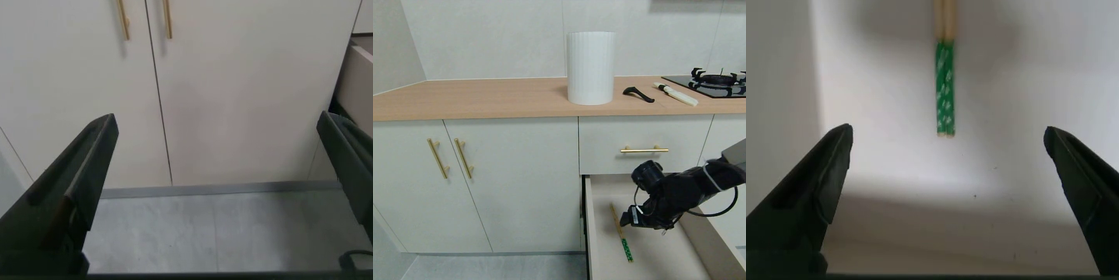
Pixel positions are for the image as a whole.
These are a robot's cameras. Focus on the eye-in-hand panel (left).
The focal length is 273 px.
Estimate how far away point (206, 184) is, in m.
0.83
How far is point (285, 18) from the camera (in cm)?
53.5
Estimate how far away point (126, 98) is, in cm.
63.7
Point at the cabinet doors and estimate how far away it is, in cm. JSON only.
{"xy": [208, 72], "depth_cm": 60.0}
